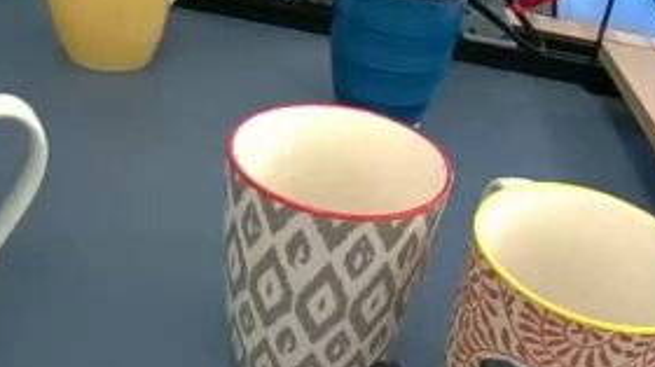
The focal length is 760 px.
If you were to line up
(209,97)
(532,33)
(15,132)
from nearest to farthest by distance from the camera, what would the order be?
1. (15,132)
2. (209,97)
3. (532,33)

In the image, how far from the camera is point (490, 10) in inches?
27.35

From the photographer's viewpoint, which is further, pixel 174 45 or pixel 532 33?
pixel 532 33

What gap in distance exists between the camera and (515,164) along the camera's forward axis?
0.524 m

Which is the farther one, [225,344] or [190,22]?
[190,22]

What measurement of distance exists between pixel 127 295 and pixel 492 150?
0.290 meters

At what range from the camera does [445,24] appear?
489 millimetres

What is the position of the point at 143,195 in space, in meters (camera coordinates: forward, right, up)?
(0.426, -0.099, -0.007)

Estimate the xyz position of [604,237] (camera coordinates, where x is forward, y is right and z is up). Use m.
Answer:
(0.272, 0.102, -0.020)

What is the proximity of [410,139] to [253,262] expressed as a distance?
0.078 meters

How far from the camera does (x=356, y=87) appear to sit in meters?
0.516

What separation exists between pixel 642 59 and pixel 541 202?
17.76 inches

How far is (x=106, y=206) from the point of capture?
1.350 feet

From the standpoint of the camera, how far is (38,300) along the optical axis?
0.342 meters

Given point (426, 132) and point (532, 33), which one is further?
point (532, 33)

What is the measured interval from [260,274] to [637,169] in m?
0.377

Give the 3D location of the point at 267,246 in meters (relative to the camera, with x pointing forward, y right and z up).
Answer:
(0.263, -0.020, -0.022)

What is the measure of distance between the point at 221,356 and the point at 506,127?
329 mm

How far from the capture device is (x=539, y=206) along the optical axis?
0.886 feet

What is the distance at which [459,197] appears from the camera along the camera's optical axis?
474 mm

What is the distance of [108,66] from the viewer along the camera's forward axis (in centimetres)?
55.2

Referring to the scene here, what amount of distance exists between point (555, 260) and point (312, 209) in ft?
0.310

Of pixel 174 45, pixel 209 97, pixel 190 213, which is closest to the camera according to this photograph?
pixel 190 213
